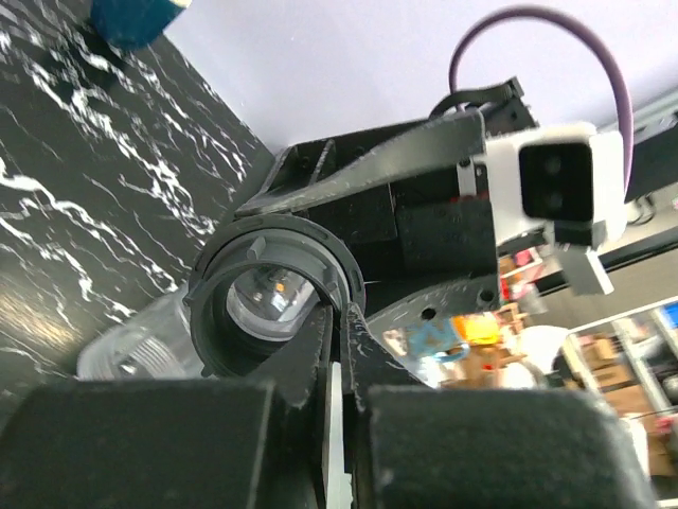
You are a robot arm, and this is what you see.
| nearest pick (pixel (413,252), pixel (42,463)) | pixel (42,463) |
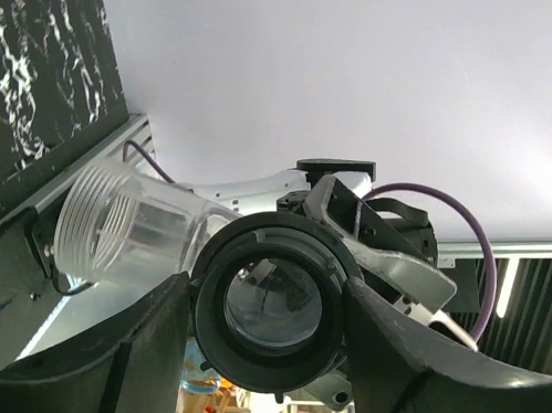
| nearest pick (pixel (30,176), pixel (498,177)) | pixel (30,176) |
